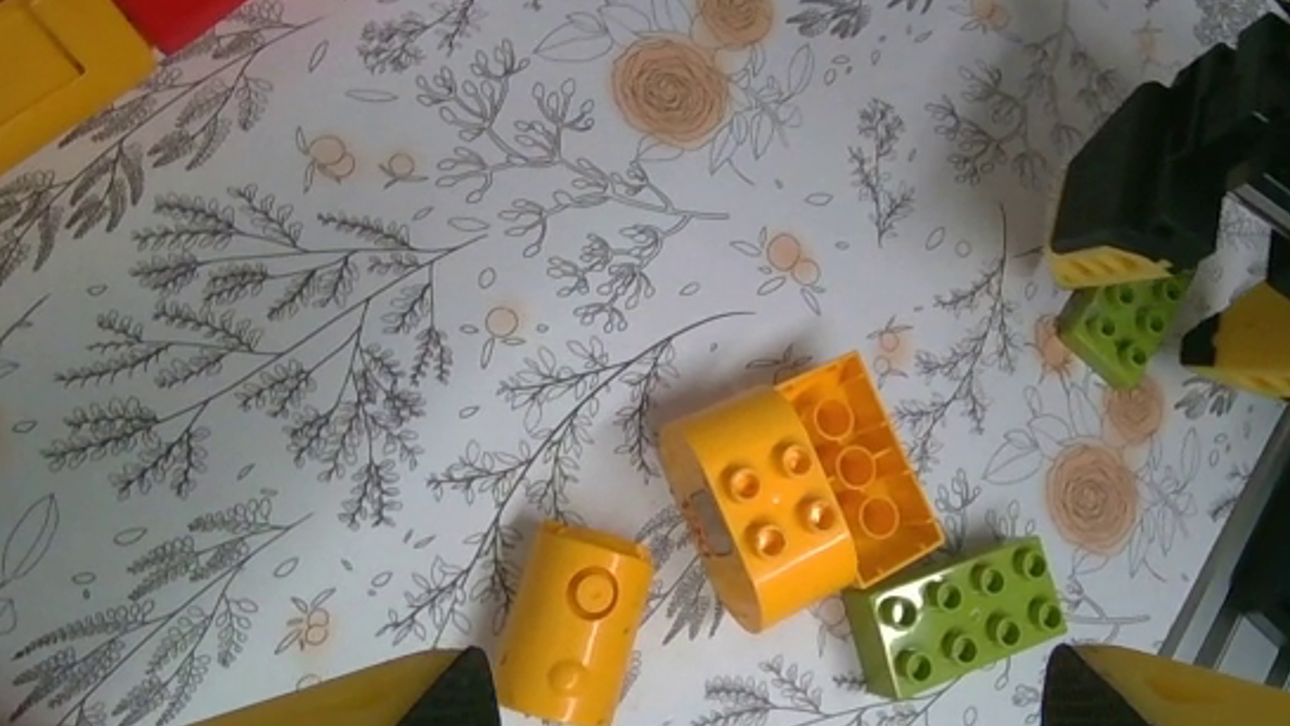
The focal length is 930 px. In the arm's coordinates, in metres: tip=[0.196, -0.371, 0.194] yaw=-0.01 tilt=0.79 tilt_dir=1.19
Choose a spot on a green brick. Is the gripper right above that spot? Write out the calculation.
Green brick: at (936, 625)
Where the gripper would land: (563, 646)
Error right in the image ≈ 0.112 m
Error up in the image ≈ 0.003 m
Image right, in the arm's axes = (cos(yaw), sin(yaw)) = (cos(-0.01), sin(-0.01)) = (1.000, -0.010)
Image up, in the arm's axes = (-sin(yaw), cos(yaw)) = (0.010, 1.000)
Move = error right × image right + error up × image up = 0.112 × (1.000, -0.010) + 0.003 × (0.010, 1.000) = (0.112, 0.002) m
New position = tip + move = (0.196, -0.371) + (0.112, 0.002) = (0.308, -0.369) m
Length of the move = √(0.112² + 0.002²) = 0.112 m
Lined up (within 0.02 m)? 0.112 ≥ 0.02, so no
